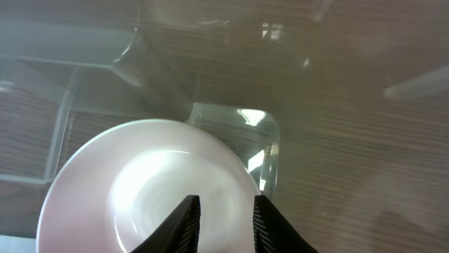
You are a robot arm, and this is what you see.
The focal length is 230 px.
The plate seen at (155, 161) sideways from the fingers: how far?
left: 42 millimeters
how far ahead of the gripper tips is the plate seen at (155, 161) along its axis
49 millimeters
